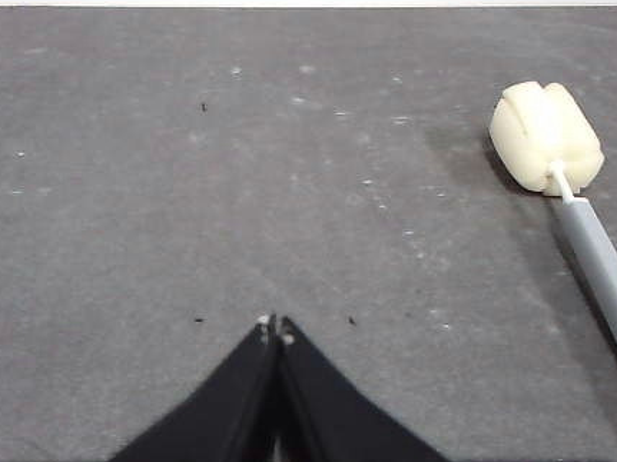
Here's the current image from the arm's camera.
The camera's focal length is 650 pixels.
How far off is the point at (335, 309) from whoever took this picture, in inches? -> 12 in.
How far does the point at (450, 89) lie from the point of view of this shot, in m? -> 0.55 m.
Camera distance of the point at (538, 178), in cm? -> 40 cm.
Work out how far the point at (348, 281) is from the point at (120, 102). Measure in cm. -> 26 cm.
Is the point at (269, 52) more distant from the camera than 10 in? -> Yes.
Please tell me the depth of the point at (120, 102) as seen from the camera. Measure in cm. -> 49 cm.
